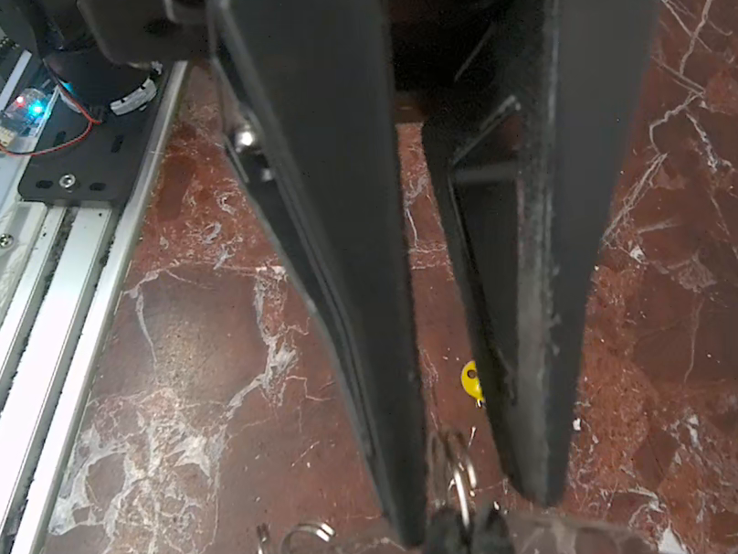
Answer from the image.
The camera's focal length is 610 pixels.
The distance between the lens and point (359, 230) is three inches.
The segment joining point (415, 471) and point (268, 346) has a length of thirteen inches.
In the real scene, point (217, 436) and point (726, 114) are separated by seventeen inches, point to point.
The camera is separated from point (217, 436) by fifteen inches.
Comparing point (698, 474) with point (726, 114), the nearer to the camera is point (698, 474).
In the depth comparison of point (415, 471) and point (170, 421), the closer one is point (415, 471).
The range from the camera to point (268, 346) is sixteen inches.
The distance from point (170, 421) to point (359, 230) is thirteen inches.
